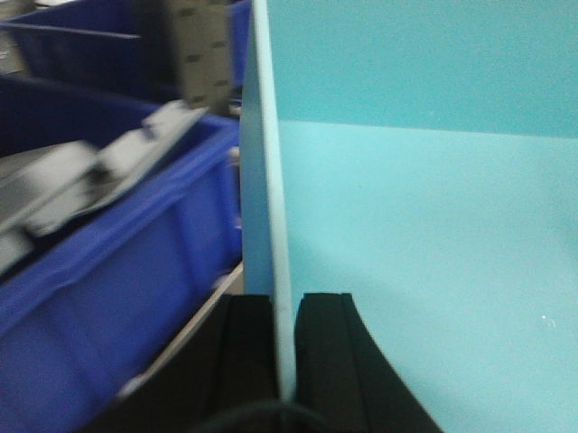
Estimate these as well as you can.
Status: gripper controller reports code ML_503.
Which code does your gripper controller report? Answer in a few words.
Code ML_503
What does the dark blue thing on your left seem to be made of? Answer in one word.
Plastic
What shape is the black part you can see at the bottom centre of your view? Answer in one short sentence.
It is roughly a trapezoid, narrower at the top and wider towards the bottom.
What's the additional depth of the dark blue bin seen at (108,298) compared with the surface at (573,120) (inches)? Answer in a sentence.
How much farther the dark blue bin seen at (108,298) is than the surface at (573,120) from the camera: 4.5 inches.
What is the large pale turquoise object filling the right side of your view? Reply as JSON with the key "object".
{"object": "bin"}
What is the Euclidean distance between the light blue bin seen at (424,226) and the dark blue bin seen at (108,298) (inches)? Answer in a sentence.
The light blue bin seen at (424,226) and the dark blue bin seen at (108,298) are 10.7 inches apart.
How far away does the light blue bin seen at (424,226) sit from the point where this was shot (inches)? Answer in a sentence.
The light blue bin seen at (424,226) lies at roughly 8.8 inches from the camera.
